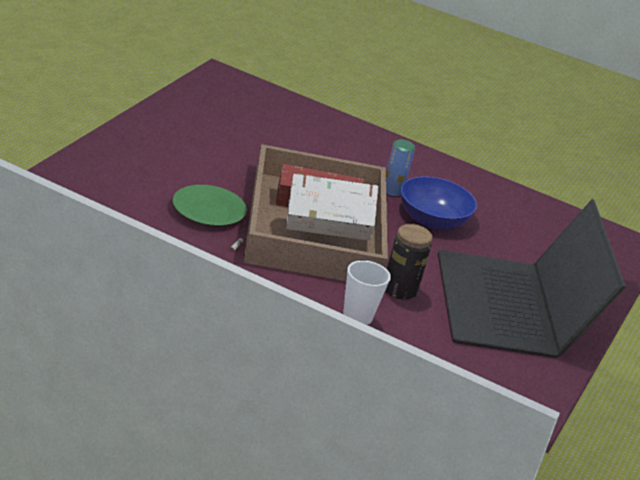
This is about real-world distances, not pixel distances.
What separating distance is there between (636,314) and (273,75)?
182.4 cm

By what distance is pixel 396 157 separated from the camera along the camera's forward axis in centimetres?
328.7

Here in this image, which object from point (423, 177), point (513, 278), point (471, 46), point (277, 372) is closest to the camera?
point (277, 372)

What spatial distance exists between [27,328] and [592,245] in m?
1.217

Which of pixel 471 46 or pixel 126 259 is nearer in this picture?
pixel 126 259

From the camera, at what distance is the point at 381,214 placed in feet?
10.221

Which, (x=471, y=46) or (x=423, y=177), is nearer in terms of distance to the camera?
(x=423, y=177)

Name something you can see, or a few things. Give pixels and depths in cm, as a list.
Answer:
- can (398,166): 329.5 cm
- bowl (437,202): 333.5 cm

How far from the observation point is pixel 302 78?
562.4cm

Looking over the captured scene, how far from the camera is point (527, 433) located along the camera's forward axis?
244.7cm

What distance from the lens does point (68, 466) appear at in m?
3.023

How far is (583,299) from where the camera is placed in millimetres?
2916

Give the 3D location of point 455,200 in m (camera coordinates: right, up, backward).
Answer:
(0.325, 0.095, -3.327)

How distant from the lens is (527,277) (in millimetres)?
3131

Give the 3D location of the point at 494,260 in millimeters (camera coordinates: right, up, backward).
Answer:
(399, -47, -3166)

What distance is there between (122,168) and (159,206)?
0.170 meters

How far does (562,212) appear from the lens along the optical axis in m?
3.446

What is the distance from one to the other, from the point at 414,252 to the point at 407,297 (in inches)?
4.60
